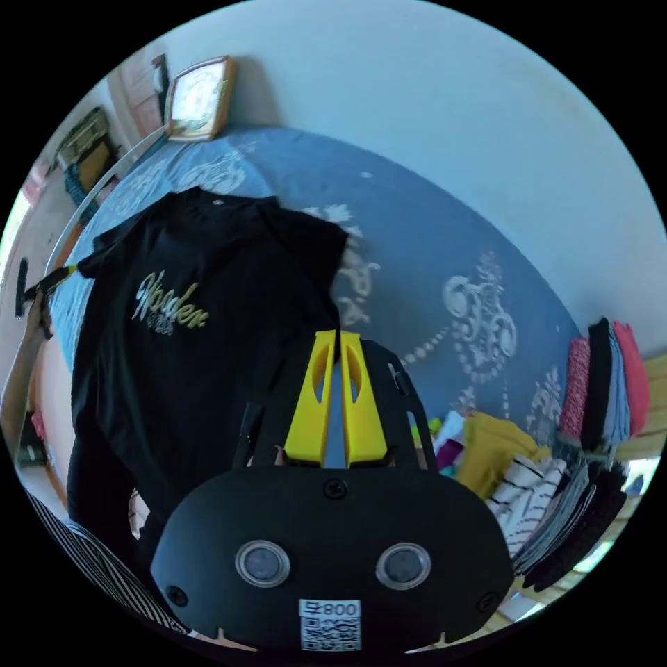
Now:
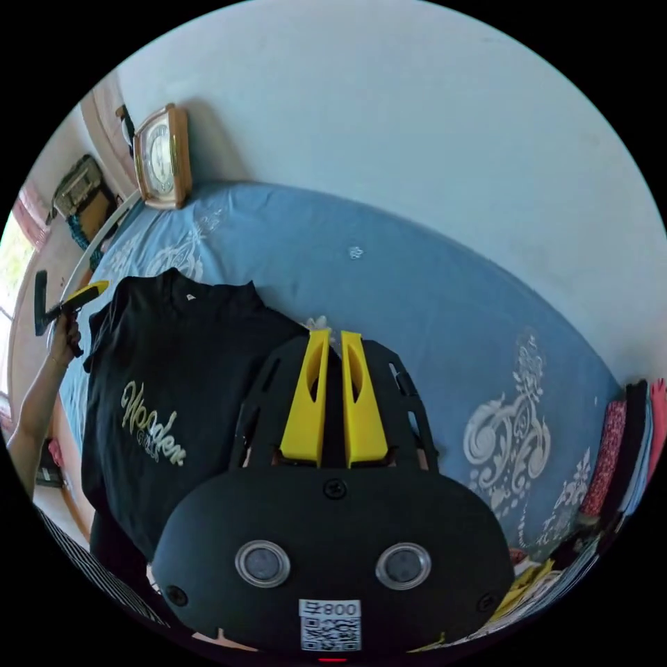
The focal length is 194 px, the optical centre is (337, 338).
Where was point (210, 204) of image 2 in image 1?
[245, 137]
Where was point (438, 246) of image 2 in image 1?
[423, 183]
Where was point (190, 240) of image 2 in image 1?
[228, 158]
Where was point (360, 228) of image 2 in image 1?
[369, 163]
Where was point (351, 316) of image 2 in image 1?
[362, 207]
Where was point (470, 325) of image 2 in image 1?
[443, 229]
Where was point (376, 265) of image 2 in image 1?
[379, 184]
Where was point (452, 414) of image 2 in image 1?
[433, 275]
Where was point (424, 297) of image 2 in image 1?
[412, 206]
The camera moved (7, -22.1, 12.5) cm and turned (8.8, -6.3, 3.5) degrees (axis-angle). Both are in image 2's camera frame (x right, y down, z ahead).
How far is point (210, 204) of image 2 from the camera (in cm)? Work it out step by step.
In image 1: (245, 137)
Lens distortion: too large to triangulate
Depth ~ 45.0 cm
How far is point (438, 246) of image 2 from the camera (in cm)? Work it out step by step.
In image 1: (423, 183)
Lens distortion: too large to triangulate
Depth ~ 37.0 cm
